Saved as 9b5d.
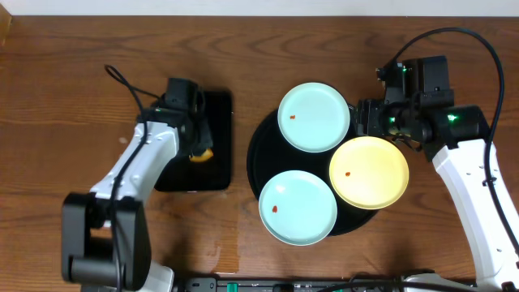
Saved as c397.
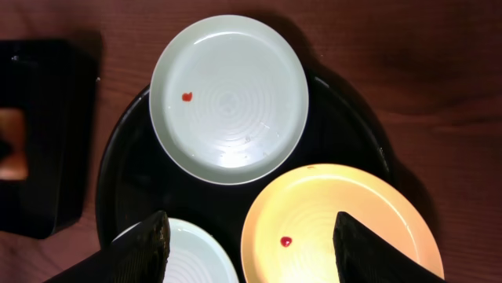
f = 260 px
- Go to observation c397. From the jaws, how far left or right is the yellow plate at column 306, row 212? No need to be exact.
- 0.06 meters to the right
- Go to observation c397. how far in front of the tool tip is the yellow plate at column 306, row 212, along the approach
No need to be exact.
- ~0.15 meters
